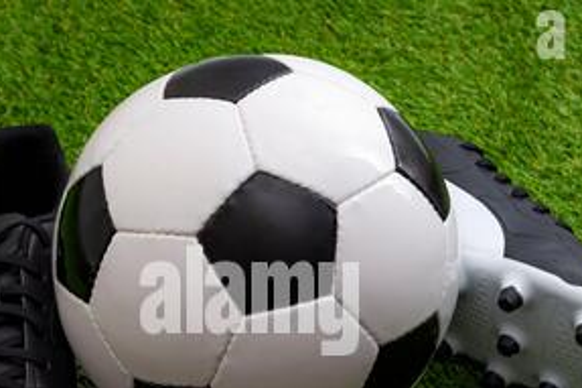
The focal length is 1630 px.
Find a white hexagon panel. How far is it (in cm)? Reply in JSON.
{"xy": [394, 256], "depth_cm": 83.7}
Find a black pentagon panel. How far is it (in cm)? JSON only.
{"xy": [272, 238], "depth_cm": 81.6}
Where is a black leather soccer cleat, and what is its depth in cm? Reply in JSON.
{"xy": [1, 374], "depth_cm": 93.5}
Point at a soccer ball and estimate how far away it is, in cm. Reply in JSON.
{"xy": [238, 218], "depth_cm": 81.8}
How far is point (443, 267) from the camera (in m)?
0.867
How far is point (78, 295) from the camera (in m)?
0.865
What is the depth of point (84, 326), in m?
0.868
